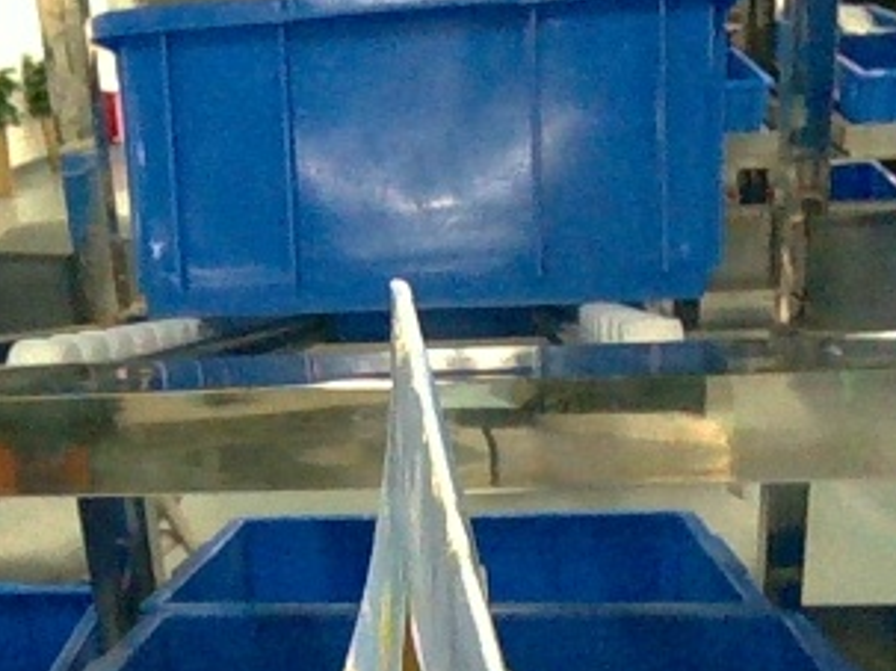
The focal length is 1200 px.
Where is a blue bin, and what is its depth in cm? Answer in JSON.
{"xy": [314, 134], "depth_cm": 65.5}
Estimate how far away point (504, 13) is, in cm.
62.6
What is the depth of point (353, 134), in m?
0.65
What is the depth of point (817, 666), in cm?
72.3
